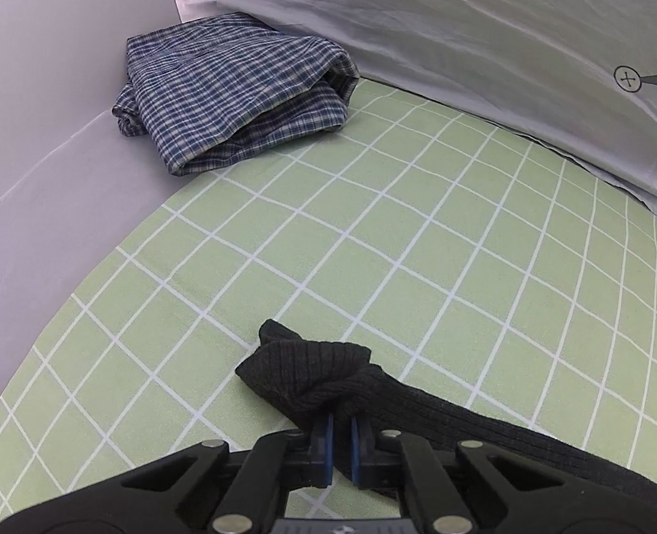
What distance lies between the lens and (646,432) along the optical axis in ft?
0.508

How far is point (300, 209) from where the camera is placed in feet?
0.842

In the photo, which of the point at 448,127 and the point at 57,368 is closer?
the point at 57,368

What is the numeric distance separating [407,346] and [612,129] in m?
0.305

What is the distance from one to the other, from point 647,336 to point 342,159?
0.270m

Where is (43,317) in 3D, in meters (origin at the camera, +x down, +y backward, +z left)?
(0.027, -0.217, 0.212)

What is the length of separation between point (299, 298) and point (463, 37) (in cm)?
29.8

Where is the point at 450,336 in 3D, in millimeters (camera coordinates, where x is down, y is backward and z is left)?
(38, -200, -69)

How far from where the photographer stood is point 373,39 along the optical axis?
355mm

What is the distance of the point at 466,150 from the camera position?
0.988ft

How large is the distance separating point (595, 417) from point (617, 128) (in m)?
0.276

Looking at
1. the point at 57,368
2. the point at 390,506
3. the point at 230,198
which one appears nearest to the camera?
the point at 390,506

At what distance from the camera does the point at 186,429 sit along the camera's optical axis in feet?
0.560

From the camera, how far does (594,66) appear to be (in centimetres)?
23.8

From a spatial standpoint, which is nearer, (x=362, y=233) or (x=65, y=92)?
(x=362, y=233)

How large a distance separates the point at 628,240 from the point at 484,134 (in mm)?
165

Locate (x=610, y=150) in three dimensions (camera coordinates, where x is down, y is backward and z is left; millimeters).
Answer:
(-132, -284, -276)

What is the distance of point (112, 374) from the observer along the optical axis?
0.617 feet

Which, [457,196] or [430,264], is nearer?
[430,264]

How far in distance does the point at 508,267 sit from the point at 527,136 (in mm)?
188

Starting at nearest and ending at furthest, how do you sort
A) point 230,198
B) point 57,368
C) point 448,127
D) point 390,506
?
1. point 390,506
2. point 57,368
3. point 230,198
4. point 448,127

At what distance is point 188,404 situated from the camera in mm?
179

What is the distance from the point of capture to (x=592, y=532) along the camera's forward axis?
0.135 ft
